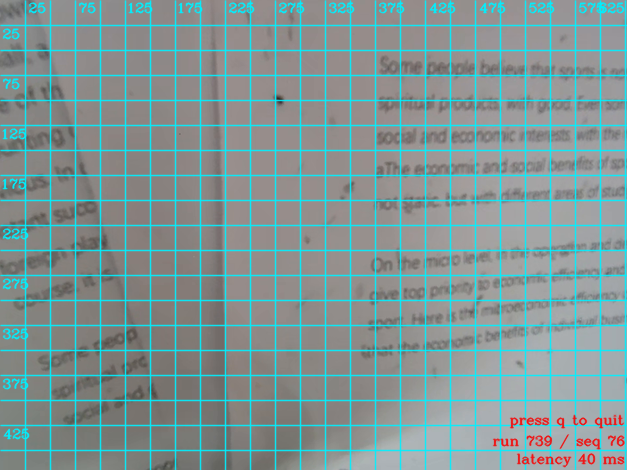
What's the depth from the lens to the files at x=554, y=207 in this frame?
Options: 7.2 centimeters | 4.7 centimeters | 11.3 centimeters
11.3 centimeters

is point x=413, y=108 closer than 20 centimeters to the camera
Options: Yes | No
Yes

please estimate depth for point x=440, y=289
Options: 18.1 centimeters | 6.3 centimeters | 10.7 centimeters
10.7 centimeters

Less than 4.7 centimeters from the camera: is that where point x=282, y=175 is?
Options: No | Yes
No

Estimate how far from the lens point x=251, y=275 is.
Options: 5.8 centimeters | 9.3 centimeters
9.3 centimeters

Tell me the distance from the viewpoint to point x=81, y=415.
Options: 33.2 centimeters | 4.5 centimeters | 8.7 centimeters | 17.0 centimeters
8.7 centimeters

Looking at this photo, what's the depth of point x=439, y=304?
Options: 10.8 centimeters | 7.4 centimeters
10.8 centimeters

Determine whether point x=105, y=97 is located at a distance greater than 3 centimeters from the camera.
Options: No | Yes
Yes

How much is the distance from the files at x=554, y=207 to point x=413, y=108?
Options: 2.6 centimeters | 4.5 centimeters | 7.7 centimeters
4.5 centimeters

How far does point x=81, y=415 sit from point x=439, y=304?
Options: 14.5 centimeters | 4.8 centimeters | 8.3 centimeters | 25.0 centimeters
8.3 centimeters

